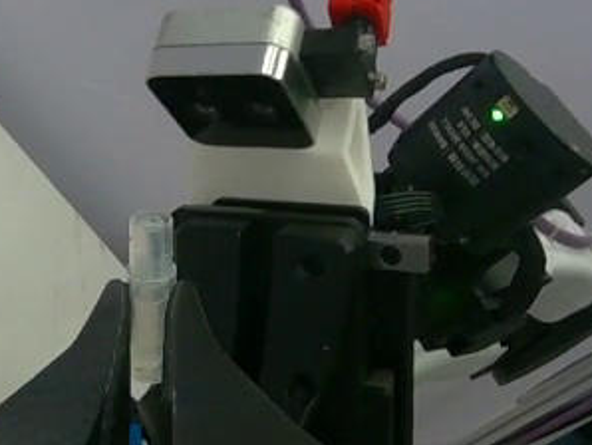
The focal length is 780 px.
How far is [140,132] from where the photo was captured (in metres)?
0.748

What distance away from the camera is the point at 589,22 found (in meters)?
0.671

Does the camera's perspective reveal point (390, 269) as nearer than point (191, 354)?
No

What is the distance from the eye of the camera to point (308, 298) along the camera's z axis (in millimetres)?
214

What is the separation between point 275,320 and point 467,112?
11.2 centimetres

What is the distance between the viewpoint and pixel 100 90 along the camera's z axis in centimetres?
74.1

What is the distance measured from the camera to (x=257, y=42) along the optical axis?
0.666 ft

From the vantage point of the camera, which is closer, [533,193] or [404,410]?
[404,410]

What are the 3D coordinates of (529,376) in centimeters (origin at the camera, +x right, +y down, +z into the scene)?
(21.8, 14.5, 76.8)

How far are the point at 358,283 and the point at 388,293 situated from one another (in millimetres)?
16

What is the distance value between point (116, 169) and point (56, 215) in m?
0.086

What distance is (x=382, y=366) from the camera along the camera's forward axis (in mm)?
242

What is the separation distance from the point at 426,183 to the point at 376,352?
0.074m

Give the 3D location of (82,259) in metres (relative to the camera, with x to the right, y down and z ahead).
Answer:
(-0.197, 0.034, 0.698)

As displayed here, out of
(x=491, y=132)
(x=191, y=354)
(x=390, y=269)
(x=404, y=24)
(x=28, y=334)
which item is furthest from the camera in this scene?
(x=404, y=24)

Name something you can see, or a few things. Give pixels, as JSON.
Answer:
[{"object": "small clear cap", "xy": [149, 263]}]

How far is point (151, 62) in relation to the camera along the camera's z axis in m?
0.211

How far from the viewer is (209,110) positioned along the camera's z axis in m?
0.220
